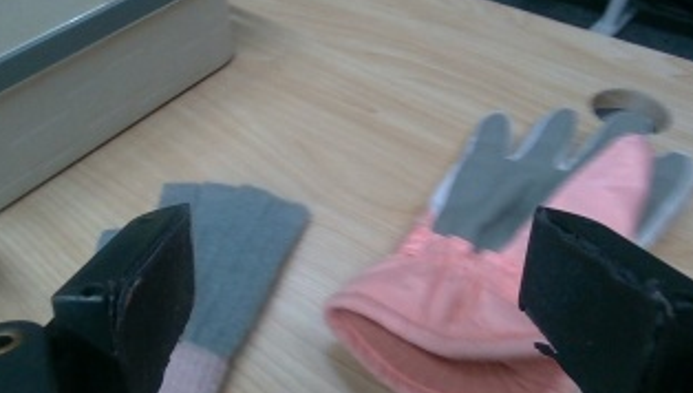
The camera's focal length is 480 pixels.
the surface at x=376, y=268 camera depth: 221 millimetres.
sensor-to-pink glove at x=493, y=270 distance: 211 millimetres.
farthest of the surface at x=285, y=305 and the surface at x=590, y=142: The surface at x=590, y=142.
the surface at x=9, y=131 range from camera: 263 millimetres.
